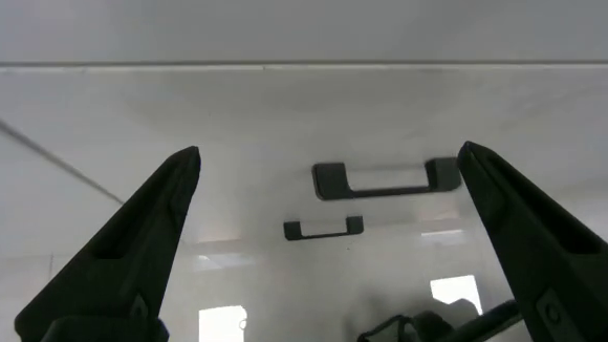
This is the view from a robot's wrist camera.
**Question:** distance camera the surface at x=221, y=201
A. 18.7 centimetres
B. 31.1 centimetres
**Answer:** B. 31.1 centimetres

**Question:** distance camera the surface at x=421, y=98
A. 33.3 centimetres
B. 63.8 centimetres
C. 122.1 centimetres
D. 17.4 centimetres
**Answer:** D. 17.4 centimetres

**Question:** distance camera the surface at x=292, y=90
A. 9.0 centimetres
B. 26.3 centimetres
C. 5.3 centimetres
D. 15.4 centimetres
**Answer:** D. 15.4 centimetres

